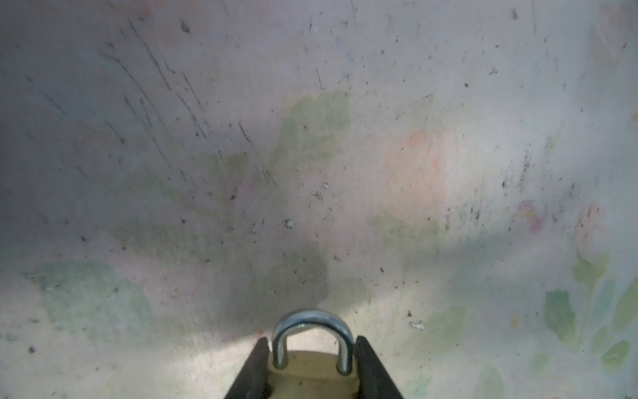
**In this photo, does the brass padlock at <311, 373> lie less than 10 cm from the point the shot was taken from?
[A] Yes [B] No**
A

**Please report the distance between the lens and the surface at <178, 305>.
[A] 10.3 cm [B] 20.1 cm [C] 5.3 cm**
A

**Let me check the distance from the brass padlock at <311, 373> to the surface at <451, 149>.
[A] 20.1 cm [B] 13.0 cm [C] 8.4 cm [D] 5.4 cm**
B

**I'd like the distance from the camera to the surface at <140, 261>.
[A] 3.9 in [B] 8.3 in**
A

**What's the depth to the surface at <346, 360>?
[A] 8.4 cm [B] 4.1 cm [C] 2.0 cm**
A

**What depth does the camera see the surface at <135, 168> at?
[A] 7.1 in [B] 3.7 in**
B

